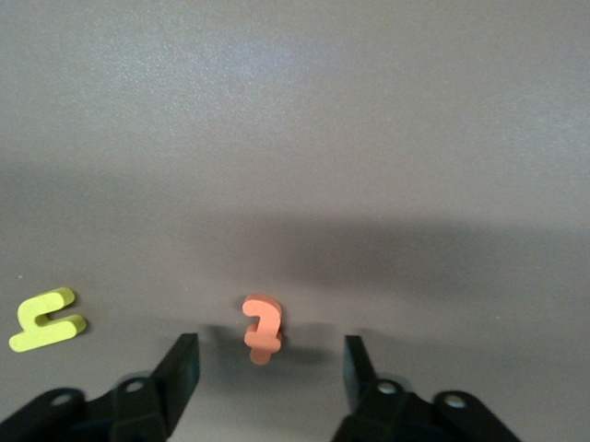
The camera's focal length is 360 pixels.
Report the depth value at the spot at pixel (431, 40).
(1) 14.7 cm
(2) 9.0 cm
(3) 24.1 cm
1
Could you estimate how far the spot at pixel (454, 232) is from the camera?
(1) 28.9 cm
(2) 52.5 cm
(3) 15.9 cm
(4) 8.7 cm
3
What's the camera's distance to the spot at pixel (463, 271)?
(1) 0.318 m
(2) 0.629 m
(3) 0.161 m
3
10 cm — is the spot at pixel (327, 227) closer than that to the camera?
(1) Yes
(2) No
2
